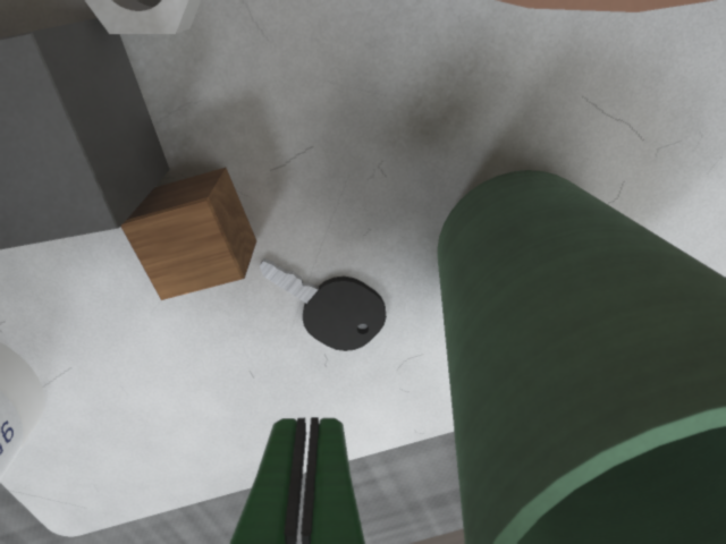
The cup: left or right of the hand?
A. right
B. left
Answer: A
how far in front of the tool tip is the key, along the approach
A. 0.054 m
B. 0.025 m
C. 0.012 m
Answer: A
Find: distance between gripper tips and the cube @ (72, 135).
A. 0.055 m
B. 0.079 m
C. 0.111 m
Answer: B
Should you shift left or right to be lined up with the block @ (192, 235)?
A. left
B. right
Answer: A
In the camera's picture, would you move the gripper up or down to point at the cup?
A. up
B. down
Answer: A
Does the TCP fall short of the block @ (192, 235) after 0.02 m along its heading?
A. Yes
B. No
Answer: A
